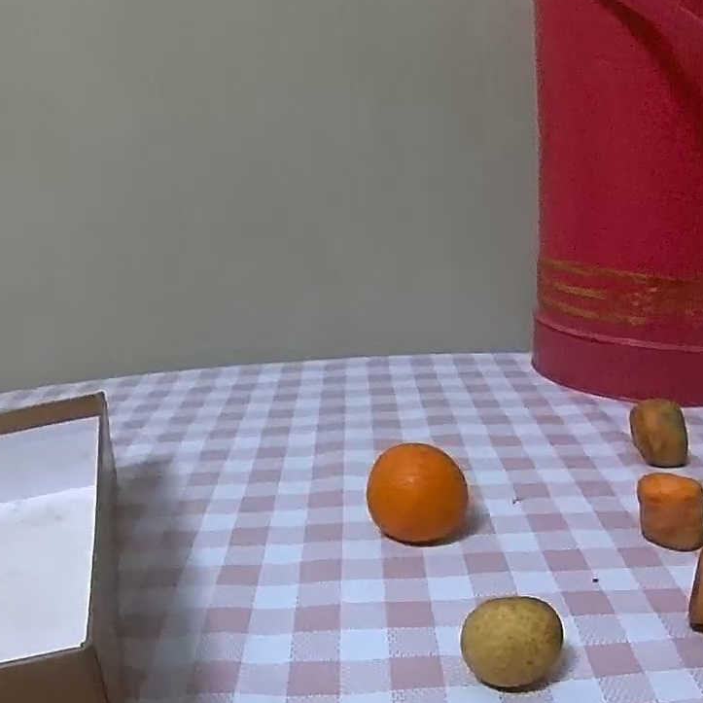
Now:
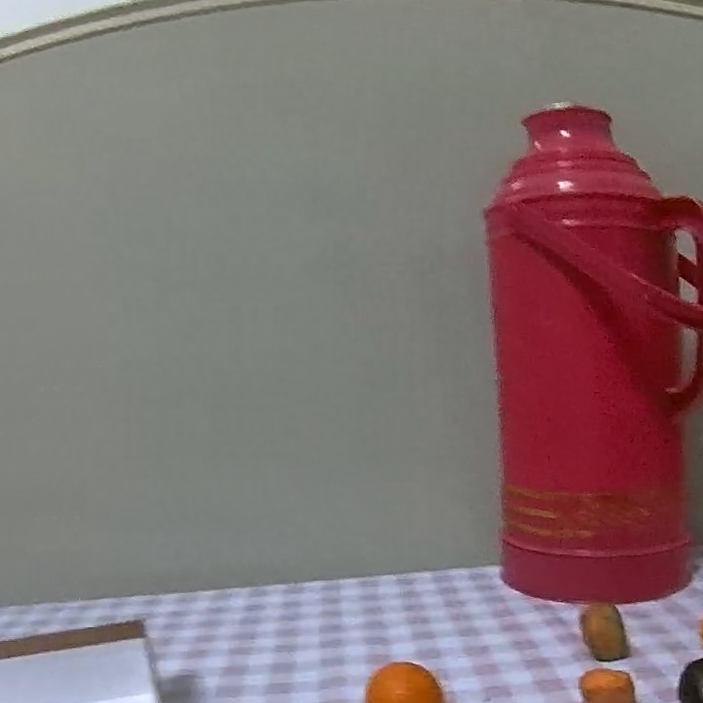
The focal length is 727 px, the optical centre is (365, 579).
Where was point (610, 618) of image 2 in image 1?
[668, 416]
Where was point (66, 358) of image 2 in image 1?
[40, 123]
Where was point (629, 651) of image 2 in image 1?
[688, 460]
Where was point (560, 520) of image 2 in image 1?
[607, 302]
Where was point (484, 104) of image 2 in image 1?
out of view
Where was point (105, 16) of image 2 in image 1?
out of view
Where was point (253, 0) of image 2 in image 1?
out of view
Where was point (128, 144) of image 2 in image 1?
out of view
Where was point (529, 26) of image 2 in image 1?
out of view
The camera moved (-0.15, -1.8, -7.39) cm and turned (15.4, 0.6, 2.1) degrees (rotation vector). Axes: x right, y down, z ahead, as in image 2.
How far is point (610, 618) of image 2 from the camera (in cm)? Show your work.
Same point in image 1: (668, 416)
Lens distortion: too large to triangulate
Estimated depth ≈ 40.5 cm
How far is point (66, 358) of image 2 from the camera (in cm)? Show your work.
Same point in image 1: (40, 123)
Lens distortion: too large to triangulate
Estimated depth ≈ 59.4 cm
